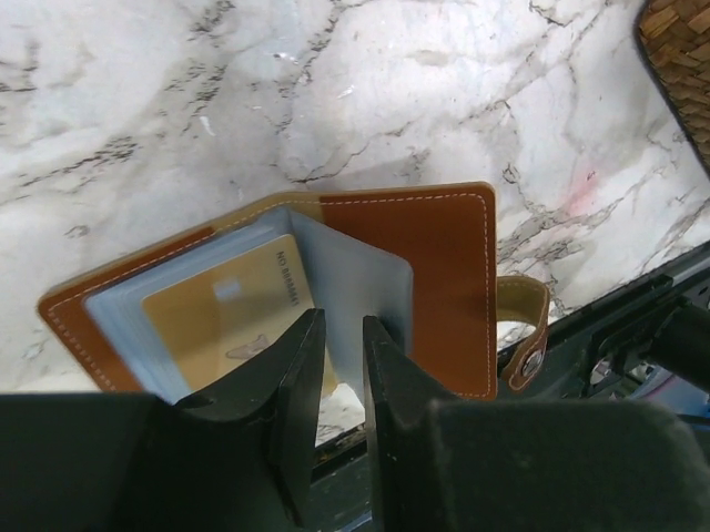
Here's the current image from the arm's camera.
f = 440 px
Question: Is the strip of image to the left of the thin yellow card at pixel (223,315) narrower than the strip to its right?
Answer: yes

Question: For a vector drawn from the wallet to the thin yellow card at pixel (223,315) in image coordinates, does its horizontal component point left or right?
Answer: left

